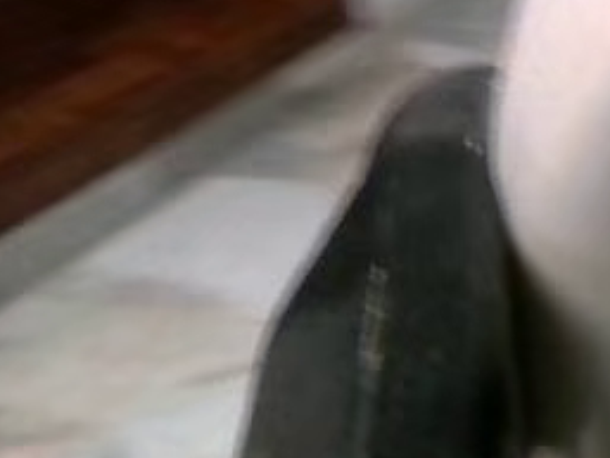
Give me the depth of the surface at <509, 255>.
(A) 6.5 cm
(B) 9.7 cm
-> (A)
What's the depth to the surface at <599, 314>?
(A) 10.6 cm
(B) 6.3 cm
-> (B)
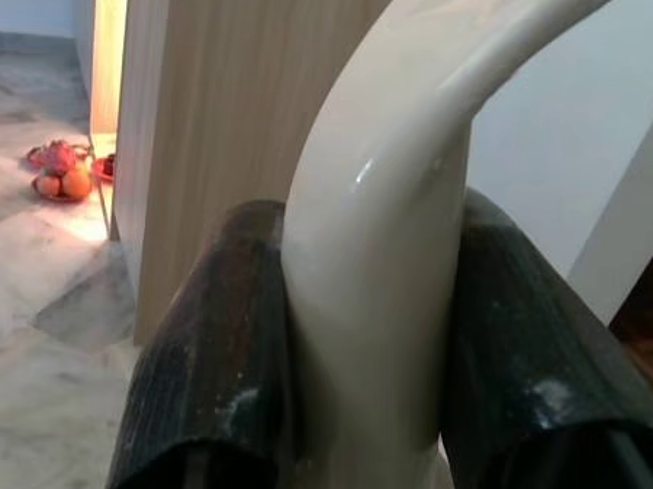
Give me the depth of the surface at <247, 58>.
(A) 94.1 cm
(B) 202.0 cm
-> (A)
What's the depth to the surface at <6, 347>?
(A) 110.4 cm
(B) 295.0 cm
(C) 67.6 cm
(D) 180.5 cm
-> (A)
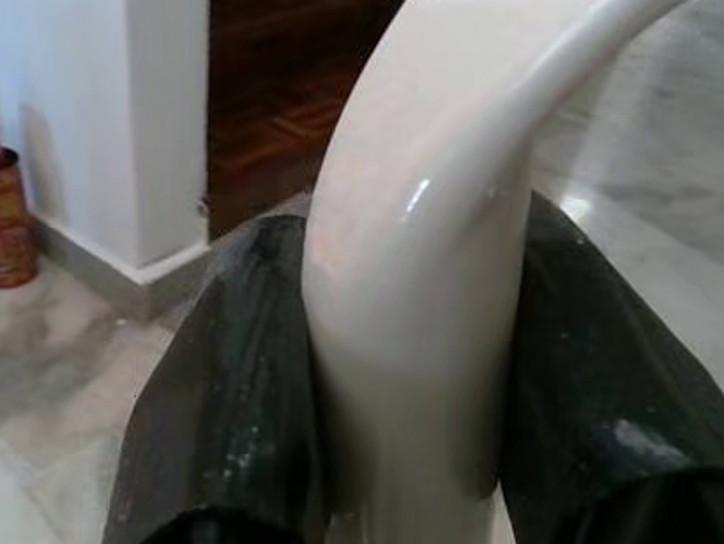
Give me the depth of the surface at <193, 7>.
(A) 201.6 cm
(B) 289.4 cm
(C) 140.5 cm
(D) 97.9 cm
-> (D)
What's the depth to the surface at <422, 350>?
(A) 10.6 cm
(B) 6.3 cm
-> (B)
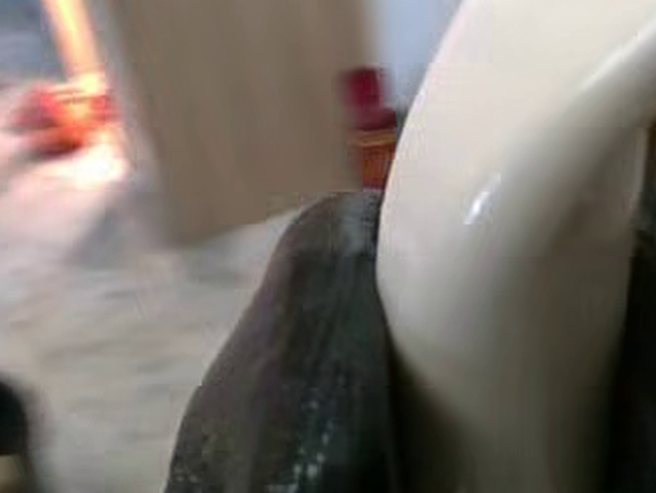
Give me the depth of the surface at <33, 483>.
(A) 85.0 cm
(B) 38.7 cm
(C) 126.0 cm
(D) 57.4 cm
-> (A)
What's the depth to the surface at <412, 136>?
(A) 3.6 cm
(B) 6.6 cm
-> (B)
